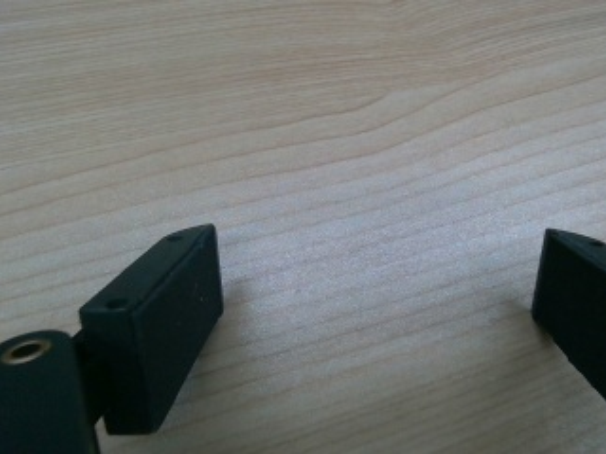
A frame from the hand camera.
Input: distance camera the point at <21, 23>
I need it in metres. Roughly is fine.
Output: Approx. 0.17 meters
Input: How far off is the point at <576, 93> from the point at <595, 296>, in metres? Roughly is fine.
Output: Approx. 0.10 meters
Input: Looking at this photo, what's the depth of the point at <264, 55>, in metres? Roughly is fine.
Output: Approx. 0.15 meters
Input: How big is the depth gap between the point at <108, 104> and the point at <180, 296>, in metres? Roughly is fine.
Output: Approx. 0.07 meters
